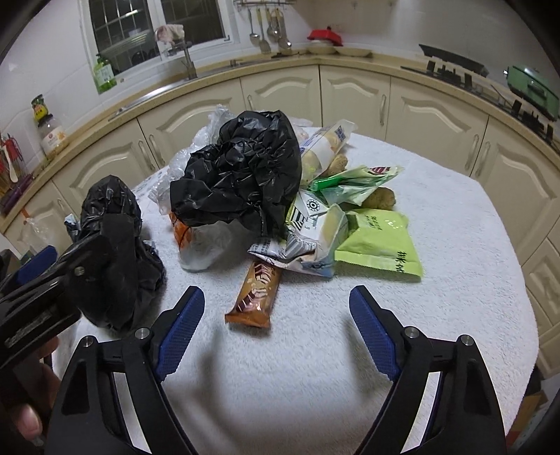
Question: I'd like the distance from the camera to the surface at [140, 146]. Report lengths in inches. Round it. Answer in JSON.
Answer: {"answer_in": 25}

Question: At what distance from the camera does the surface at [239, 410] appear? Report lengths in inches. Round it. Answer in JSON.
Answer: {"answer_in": 4}

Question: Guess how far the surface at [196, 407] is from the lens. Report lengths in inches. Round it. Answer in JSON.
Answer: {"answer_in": 4}

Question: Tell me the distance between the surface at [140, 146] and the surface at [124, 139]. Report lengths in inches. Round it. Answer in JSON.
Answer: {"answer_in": 3}

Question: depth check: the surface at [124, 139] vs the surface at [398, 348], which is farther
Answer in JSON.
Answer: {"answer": "surface at [124, 139]"}

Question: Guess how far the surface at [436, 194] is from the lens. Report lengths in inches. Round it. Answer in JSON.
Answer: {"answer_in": 8}

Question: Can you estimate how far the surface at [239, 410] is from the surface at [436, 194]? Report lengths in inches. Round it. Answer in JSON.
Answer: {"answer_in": 11}

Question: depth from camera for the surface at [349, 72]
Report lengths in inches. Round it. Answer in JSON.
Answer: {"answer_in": 28}

